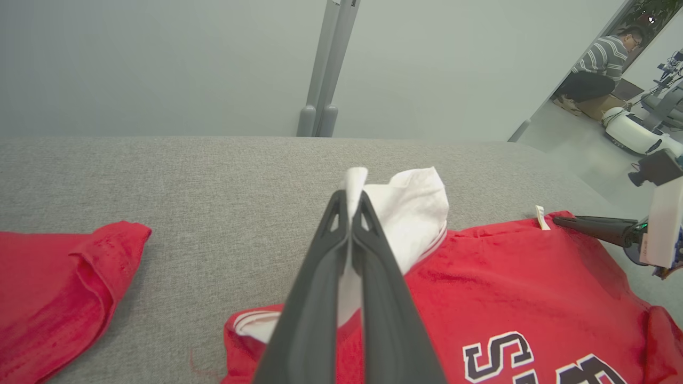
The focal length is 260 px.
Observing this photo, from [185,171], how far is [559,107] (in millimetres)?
2905

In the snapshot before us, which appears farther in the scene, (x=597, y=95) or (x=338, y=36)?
(x=597, y=95)

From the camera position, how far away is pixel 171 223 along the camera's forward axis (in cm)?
18.3

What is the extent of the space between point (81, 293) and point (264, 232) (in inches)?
4.14

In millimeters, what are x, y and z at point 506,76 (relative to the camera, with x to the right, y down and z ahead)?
(497, -323, 771)

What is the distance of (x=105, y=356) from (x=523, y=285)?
293 millimetres

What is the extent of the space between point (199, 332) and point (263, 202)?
10.3 cm

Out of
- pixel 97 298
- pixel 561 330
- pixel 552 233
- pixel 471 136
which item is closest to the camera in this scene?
pixel 97 298

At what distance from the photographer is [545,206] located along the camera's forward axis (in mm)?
349

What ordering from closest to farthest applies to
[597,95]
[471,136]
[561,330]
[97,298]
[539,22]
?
1. [97,298]
2. [561,330]
3. [539,22]
4. [471,136]
5. [597,95]

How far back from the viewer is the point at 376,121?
70.3 cm

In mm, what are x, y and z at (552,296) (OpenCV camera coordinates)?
(182, 98, 218)

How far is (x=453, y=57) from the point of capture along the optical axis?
25.04 inches

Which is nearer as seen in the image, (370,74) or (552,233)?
(552,233)

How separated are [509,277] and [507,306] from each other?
30 mm

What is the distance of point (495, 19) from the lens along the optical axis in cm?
59.8

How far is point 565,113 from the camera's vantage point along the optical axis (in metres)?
2.139

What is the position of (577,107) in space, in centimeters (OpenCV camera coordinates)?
(209.0, -67.7, 222.9)

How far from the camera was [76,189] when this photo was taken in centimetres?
18.6

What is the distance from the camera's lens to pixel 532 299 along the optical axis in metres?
0.211

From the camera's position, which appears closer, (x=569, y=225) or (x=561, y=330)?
(x=561, y=330)

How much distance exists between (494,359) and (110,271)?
0.232 meters

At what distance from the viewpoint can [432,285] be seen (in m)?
0.202
